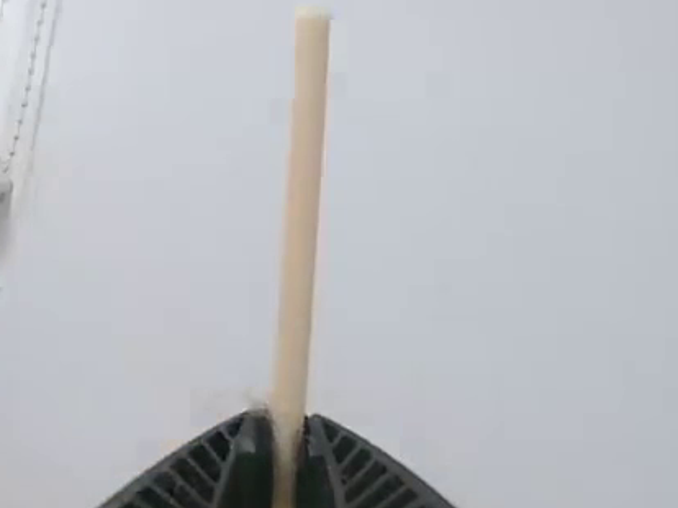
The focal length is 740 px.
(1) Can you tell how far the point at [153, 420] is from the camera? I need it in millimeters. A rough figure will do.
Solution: 555 millimetres.
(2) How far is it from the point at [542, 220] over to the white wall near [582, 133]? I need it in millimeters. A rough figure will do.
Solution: 51 millimetres.
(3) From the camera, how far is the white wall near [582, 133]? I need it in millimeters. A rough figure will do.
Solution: 409 millimetres.
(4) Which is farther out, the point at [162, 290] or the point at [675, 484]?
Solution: The point at [162, 290].
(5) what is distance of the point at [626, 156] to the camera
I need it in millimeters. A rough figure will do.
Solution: 400 millimetres.
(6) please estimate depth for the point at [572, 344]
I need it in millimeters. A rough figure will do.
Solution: 418 millimetres.
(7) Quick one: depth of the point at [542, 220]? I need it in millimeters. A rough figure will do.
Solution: 421 millimetres.
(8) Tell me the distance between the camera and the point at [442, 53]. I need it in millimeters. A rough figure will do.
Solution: 440 millimetres.
